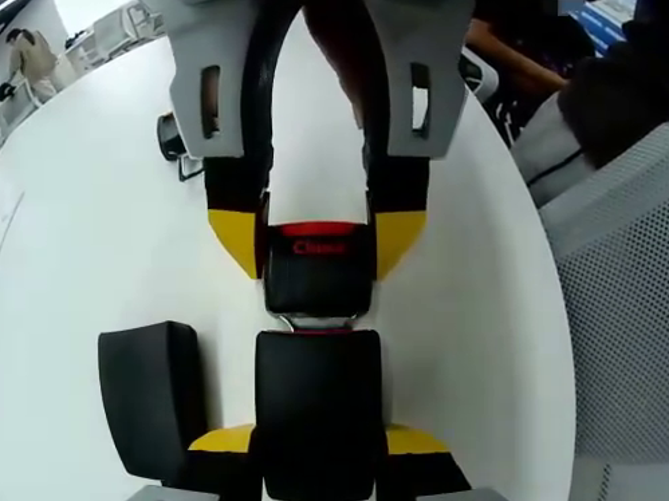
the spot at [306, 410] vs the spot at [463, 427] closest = spot at [306, 410]
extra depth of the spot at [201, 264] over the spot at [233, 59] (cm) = 7.6
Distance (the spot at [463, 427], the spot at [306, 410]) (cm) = 9.0
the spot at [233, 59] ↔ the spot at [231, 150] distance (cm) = 3.7
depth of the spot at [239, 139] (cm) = 9.8
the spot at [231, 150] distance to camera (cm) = 10.1
